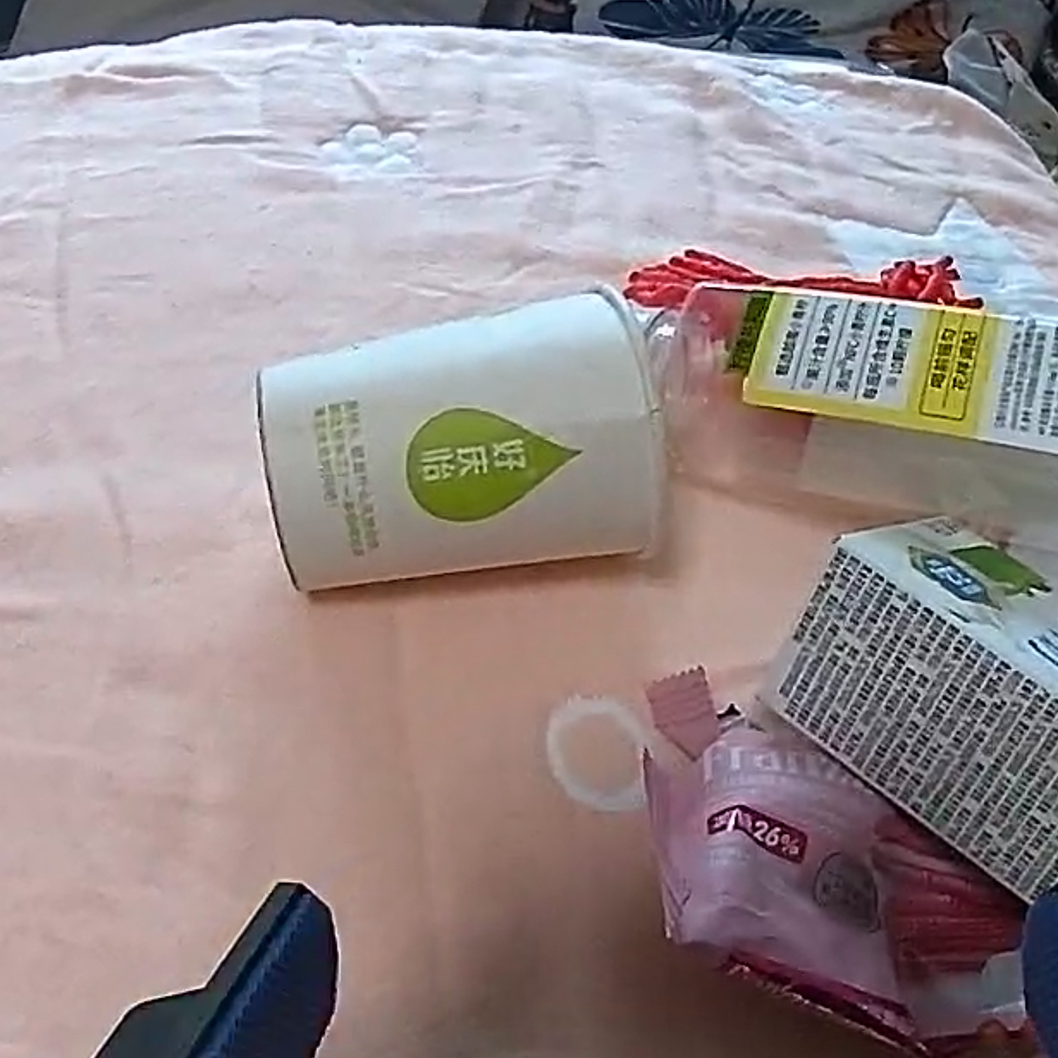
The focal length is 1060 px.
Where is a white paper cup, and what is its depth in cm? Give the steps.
Pixel: (506, 437)
Edges: (268, 486), (659, 413)
Span in the image = sqrt((659 - 268)^2 + (486 - 413)^2) = 398 px
Actual span: about 8.4 cm
Depth = focal length * actual span / span in the image = 1060 * 8.4 / 398 = 22.4 cm
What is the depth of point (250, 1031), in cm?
9.0
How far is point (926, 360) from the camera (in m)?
0.236
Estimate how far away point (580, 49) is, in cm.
47.3
